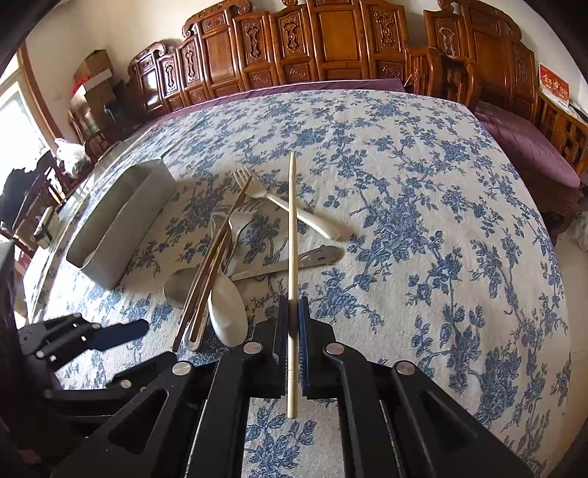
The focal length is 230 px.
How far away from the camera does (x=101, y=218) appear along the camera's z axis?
280mm

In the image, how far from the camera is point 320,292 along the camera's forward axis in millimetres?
177

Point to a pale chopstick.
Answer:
[292, 221]

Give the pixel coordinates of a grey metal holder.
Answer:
(121, 209)

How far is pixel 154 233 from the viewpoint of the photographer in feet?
0.87

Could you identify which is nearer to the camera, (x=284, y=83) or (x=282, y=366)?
(x=282, y=366)

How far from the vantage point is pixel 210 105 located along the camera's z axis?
1.03m

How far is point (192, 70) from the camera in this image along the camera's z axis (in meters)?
1.03

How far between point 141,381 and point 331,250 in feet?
0.59

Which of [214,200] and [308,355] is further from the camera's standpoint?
[214,200]

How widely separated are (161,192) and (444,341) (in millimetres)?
378

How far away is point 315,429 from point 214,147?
43.4 centimetres

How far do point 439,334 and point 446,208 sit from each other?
0.14 metres

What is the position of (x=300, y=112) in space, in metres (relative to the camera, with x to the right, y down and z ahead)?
(0.015, -0.273, 0.398)

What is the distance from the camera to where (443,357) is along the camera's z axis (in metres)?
0.12

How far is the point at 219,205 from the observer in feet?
0.87

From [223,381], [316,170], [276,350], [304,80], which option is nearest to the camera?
[223,381]

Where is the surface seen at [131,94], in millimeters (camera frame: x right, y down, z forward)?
(-1372, -1310, 1220)

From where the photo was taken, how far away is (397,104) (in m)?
0.37
